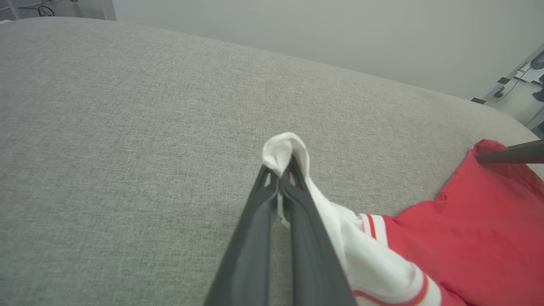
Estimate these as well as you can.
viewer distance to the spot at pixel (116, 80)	198 mm.
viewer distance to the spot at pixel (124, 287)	105 mm.
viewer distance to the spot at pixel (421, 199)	191 mm.
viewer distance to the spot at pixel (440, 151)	250 mm.
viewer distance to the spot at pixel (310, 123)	221 mm.
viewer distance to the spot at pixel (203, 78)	231 mm.
